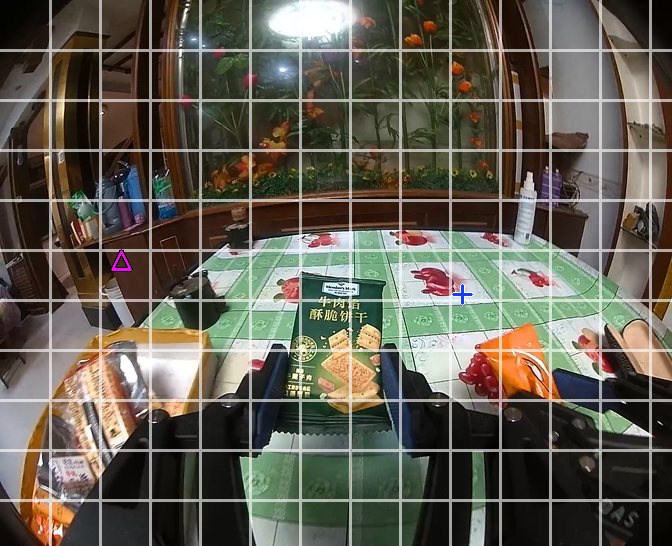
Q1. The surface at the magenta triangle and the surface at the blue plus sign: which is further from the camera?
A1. surface at the magenta triangle

